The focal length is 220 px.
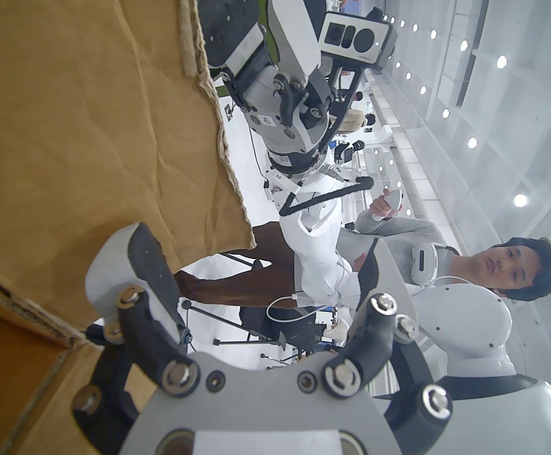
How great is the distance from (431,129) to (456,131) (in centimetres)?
80.7

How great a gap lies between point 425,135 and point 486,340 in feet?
18.282

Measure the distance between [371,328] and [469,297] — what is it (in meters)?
0.393

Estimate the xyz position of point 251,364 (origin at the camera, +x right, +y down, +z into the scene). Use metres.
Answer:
(-0.246, 1.429, 2.199)

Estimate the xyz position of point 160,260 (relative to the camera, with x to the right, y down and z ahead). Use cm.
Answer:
(-5.6, 1.6, 10.1)

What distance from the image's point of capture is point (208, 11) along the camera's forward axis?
11.9 centimetres

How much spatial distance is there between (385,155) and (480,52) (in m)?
2.453

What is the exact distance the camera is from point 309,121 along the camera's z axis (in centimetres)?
17.6

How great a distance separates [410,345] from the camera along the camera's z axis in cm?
7.8

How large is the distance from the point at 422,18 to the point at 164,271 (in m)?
6.934

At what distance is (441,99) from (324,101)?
18.430ft

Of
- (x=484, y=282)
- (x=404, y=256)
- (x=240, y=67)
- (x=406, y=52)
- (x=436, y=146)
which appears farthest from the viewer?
(x=406, y=52)

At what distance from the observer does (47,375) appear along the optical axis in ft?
0.297

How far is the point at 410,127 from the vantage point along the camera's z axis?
5142mm

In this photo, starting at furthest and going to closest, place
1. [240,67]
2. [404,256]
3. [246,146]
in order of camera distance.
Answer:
[246,146] → [404,256] → [240,67]

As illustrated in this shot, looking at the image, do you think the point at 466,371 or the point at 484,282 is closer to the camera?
the point at 466,371

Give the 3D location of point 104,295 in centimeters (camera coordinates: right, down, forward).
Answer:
(-6.5, 2.6, 7.6)

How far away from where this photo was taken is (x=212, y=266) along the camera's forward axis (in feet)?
5.384

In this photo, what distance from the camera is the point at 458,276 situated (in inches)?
29.92

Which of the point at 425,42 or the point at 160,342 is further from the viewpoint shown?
the point at 425,42

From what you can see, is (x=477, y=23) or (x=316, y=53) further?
(x=477, y=23)

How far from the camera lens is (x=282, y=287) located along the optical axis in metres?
0.853

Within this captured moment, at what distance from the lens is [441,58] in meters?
3.897
